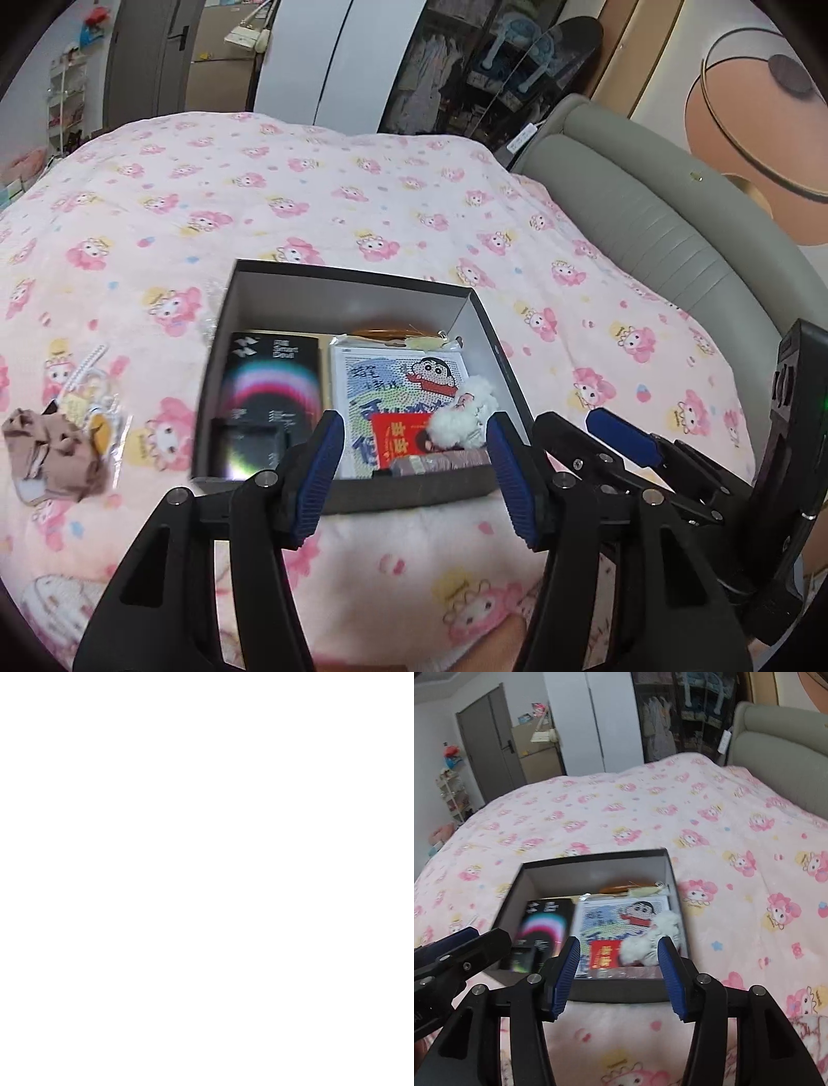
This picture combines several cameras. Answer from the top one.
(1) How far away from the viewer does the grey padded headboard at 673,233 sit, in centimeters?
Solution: About 64.5 centimeters from the camera.
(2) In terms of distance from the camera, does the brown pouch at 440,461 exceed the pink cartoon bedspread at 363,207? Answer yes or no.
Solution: No
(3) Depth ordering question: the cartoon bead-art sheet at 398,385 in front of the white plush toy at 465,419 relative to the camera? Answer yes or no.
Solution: No
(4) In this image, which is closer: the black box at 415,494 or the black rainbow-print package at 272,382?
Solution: That would be the black box.
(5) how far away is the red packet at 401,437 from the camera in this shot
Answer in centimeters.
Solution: Depth: 31.2 centimeters.
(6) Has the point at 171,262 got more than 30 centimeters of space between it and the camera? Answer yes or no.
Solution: Yes
